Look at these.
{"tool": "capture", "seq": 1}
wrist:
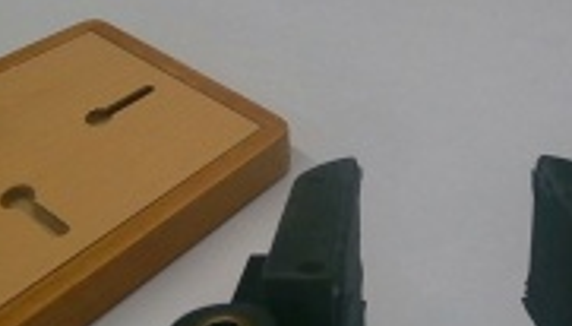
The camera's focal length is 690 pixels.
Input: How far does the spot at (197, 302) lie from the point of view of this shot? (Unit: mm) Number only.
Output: 229
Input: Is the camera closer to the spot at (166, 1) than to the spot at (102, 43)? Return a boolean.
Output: false
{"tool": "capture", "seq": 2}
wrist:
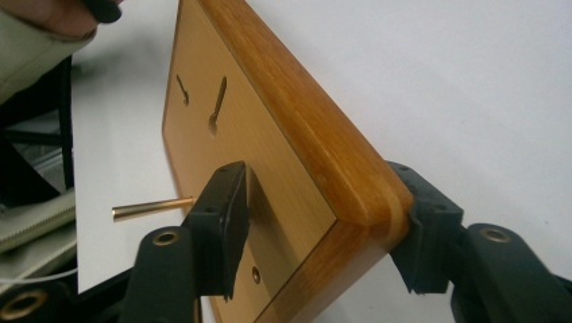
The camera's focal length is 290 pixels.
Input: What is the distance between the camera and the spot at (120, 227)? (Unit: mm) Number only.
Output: 202
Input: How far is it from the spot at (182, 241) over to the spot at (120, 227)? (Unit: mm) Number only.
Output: 170
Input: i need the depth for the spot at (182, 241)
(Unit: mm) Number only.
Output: 62
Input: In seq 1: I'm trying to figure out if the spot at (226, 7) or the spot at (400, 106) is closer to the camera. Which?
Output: spot at (400, 106)
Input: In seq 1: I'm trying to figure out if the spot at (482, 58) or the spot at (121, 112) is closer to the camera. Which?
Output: spot at (121, 112)
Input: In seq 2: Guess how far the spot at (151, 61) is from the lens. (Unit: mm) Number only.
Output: 299
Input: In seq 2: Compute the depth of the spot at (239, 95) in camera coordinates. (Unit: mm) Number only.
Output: 94
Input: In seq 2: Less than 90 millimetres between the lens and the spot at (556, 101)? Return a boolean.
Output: false
